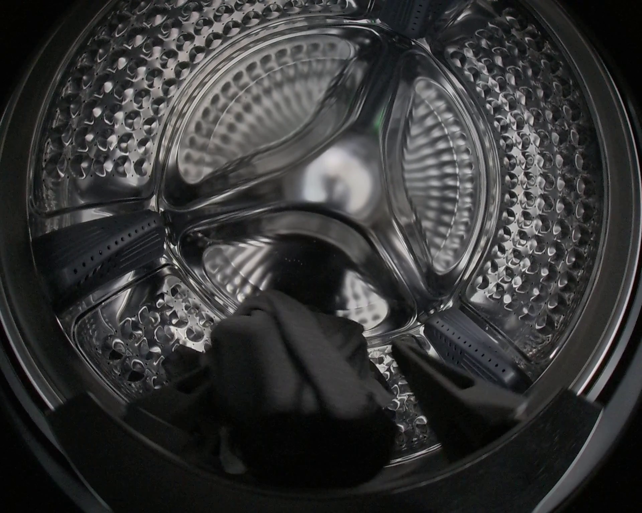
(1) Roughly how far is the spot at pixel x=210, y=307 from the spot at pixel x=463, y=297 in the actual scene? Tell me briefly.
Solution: Straight line: 0.396 m.
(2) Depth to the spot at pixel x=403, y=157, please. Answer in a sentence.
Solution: It's roughly 0.167 m from the lens.
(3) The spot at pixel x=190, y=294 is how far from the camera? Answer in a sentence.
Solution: It's roughly 0.211 m from the lens.
